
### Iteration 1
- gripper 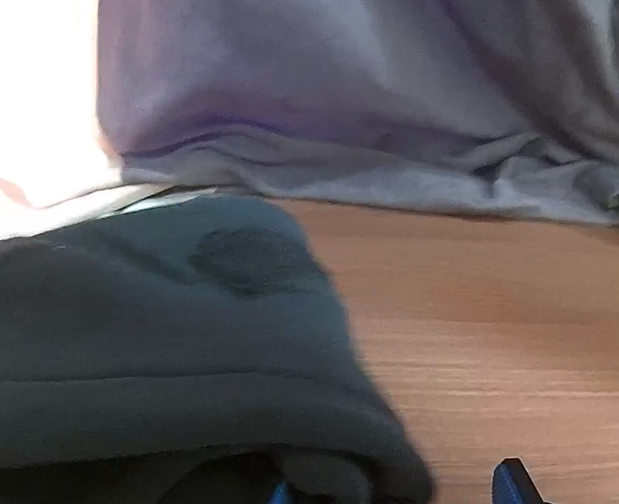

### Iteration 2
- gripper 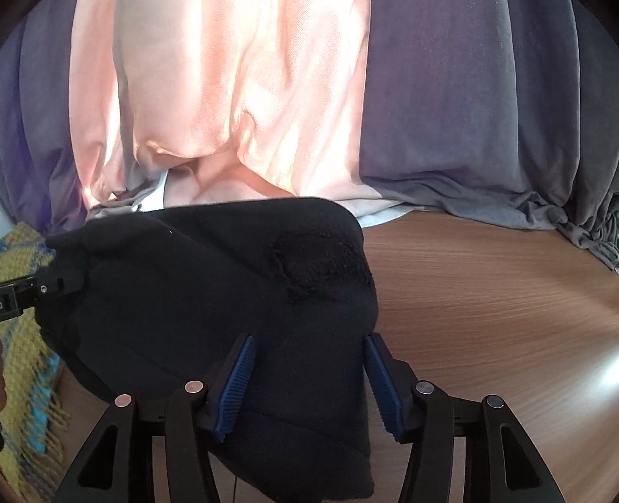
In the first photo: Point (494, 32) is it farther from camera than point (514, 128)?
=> no
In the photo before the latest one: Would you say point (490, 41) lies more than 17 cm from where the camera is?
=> yes
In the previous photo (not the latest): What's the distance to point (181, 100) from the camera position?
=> Roughly 32.4 cm from the viewpoint.
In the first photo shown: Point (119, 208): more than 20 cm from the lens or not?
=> yes
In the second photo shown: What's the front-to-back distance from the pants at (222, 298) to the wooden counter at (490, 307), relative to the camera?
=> 13.4 cm, approximately.
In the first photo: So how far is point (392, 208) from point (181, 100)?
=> About 19.9 cm, straight-line.
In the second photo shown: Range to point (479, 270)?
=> Maybe 30.8 cm.
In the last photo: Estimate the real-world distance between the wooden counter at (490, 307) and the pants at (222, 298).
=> Estimated: 30.9 cm.
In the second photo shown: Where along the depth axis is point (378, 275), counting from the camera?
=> About 30.7 cm from the camera.
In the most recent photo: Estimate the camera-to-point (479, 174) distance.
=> 33.7 cm, roughly.
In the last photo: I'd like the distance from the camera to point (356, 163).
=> 37.5 cm or so.
